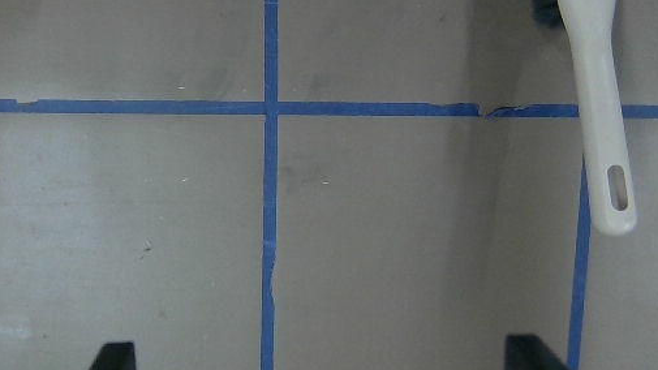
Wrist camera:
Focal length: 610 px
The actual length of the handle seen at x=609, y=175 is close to 4.9 inches.
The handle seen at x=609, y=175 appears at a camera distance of 14.8 inches.
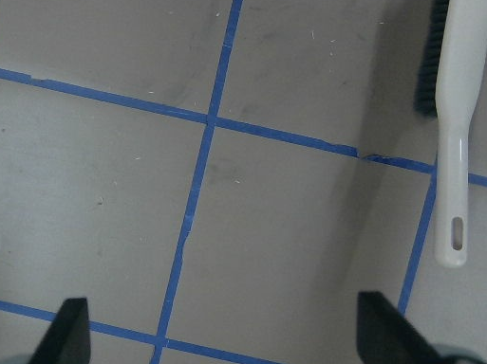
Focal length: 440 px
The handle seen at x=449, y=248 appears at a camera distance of 14.4 inches.
